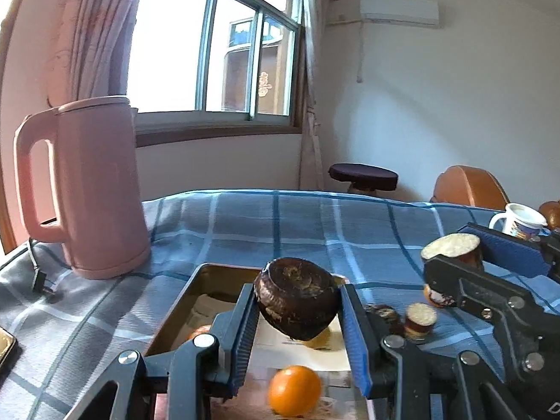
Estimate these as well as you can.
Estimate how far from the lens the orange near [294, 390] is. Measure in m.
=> 0.145 m
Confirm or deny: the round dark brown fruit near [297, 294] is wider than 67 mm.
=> no
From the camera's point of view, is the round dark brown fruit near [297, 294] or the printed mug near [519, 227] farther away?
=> the printed mug
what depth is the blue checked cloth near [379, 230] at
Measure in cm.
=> 42.9 cm
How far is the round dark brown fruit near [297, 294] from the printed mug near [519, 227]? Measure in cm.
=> 49.6 cm
